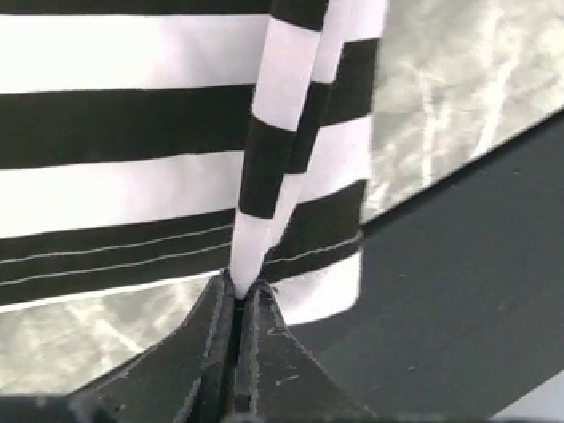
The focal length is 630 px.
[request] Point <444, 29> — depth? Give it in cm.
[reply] 19.0 centimetres.
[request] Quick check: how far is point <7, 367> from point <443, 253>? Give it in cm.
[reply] 14.8 centimetres.
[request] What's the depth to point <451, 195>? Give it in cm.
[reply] 21.6 centimetres.
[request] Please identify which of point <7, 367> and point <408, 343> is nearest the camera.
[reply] Point <7, 367>.
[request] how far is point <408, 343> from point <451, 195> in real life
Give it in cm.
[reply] 5.9 centimetres.
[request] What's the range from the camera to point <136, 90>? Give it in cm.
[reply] 16.3 centimetres.
